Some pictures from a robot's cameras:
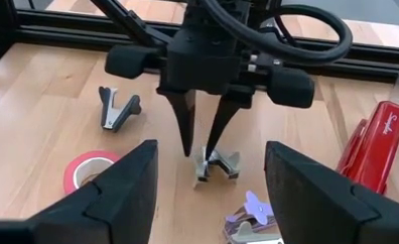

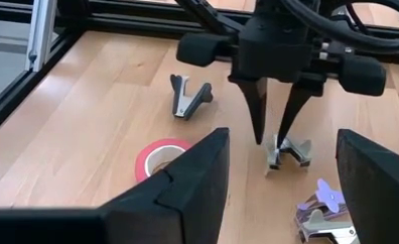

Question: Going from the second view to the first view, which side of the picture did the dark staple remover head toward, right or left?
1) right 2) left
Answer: 2

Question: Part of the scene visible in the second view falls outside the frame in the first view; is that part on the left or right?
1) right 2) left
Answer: 2

